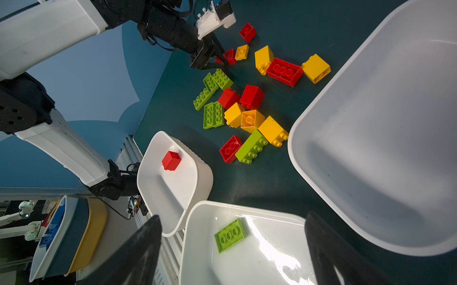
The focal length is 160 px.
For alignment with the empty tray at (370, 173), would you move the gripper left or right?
Right

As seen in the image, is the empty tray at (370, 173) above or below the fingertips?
Above

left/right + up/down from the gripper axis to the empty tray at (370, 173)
18.7cm to the right, 5.3cm down

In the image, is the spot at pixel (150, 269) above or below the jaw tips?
Below

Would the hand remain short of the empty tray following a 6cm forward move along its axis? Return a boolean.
True

